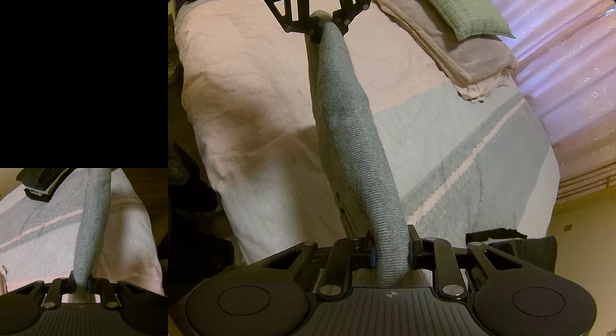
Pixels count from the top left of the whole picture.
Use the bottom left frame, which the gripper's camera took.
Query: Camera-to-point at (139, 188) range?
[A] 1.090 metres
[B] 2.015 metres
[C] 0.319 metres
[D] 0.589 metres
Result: [A] 1.090 metres
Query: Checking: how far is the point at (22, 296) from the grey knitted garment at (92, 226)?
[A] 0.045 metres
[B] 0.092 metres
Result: [B] 0.092 metres
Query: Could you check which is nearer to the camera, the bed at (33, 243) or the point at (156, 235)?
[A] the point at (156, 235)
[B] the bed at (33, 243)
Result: [B] the bed at (33, 243)
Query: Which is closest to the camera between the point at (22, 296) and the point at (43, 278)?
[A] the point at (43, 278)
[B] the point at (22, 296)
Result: [B] the point at (22, 296)
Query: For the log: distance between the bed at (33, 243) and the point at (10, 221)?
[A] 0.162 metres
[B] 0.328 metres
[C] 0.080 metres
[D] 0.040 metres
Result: [B] 0.328 metres
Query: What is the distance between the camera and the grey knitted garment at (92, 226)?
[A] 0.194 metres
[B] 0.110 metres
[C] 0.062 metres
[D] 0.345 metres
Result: [B] 0.110 metres
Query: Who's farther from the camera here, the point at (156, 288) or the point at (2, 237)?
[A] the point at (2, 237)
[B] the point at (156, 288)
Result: [A] the point at (2, 237)
